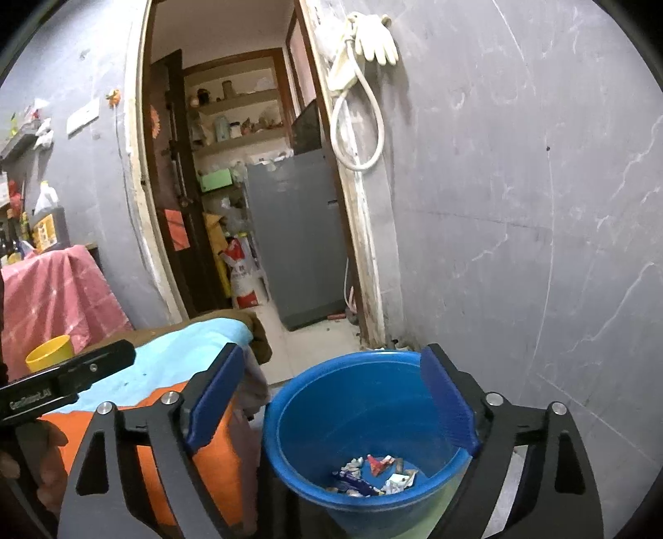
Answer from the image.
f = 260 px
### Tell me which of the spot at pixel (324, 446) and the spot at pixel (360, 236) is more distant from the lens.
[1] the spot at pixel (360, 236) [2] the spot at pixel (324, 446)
1

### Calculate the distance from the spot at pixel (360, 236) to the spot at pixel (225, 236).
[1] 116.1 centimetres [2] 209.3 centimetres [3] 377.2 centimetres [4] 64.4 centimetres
1

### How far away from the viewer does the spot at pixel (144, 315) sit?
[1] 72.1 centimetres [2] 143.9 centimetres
1

